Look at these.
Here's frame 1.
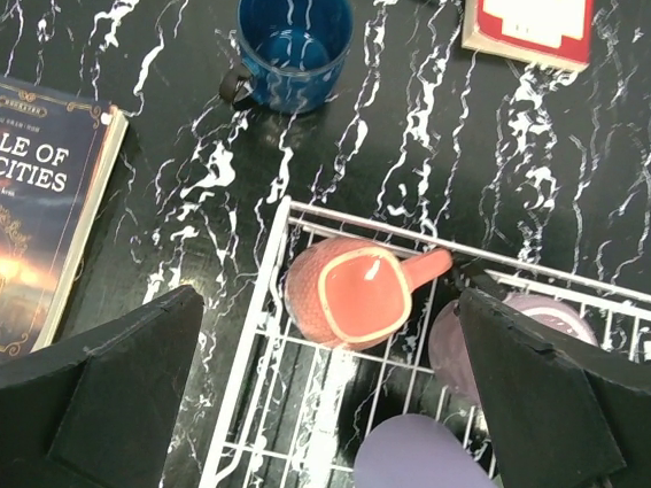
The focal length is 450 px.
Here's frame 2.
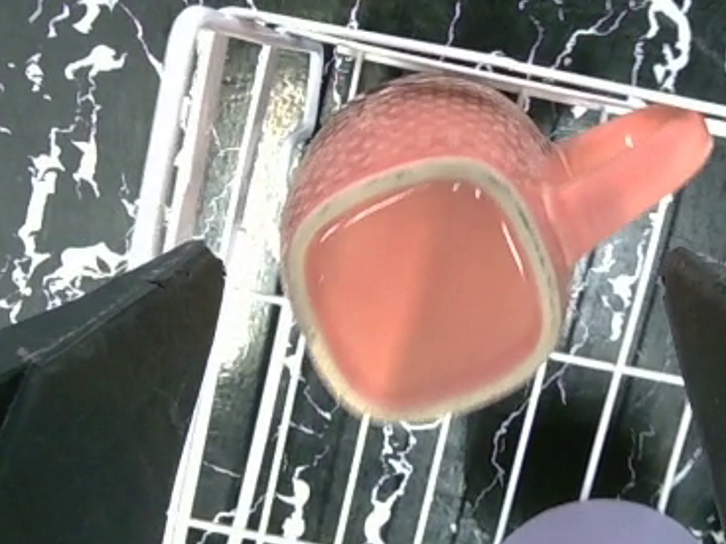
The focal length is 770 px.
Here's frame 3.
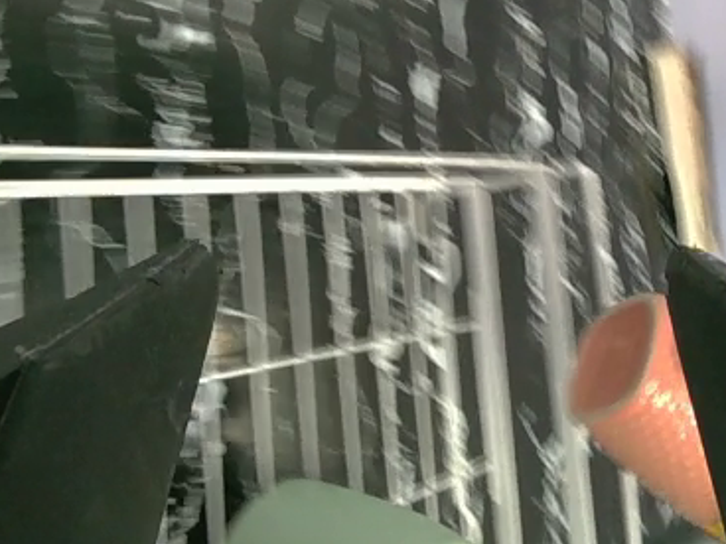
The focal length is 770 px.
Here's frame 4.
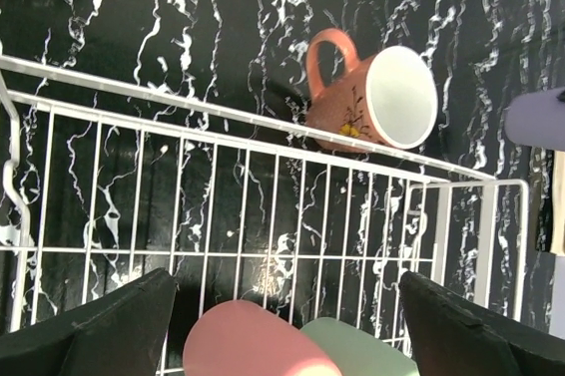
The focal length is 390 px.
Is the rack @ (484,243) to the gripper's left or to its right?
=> right
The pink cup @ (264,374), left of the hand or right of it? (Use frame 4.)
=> left
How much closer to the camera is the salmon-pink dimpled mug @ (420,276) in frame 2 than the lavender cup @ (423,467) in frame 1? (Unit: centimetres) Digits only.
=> 14.0
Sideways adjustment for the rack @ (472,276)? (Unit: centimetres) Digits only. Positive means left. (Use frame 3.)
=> -1.3
